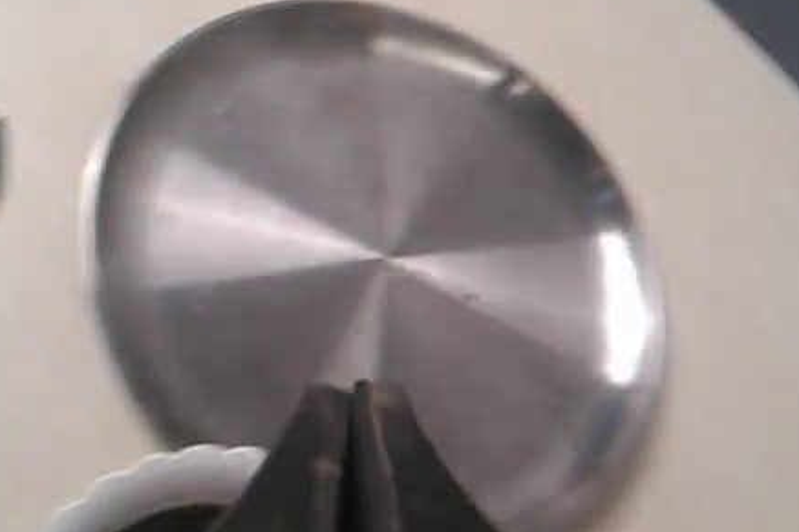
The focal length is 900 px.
- What distance is the pot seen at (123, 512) from the robot's fingertips?
(1) 17.2 centimetres (2) 27.8 centimetres
- 1
